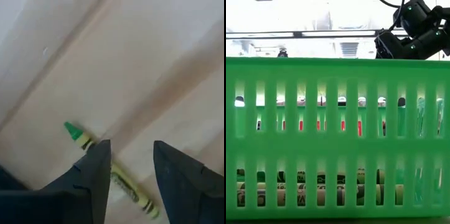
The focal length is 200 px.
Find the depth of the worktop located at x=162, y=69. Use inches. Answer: 4.7 in
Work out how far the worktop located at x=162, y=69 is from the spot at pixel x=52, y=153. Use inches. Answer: 3.9 in
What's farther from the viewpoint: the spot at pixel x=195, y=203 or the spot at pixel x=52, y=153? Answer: the spot at pixel x=52, y=153
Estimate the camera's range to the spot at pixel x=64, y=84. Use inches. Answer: 5.2 in
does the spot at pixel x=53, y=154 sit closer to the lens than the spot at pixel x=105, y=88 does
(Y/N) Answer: N
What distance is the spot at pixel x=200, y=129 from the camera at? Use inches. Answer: 4.9 in
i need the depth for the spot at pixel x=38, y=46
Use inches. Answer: 5.0 in
